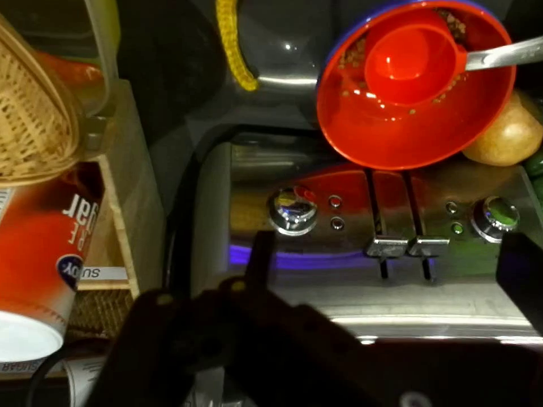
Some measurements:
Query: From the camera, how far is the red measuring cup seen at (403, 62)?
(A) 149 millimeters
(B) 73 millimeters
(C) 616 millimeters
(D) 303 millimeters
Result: D
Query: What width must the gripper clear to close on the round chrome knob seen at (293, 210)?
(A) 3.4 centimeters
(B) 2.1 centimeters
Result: A
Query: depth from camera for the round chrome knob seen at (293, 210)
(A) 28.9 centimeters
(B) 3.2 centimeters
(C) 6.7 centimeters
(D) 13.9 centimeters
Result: A
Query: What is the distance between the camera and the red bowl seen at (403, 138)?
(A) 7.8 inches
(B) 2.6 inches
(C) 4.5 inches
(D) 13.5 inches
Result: D
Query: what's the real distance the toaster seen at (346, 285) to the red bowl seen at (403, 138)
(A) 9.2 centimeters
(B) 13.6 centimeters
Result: B
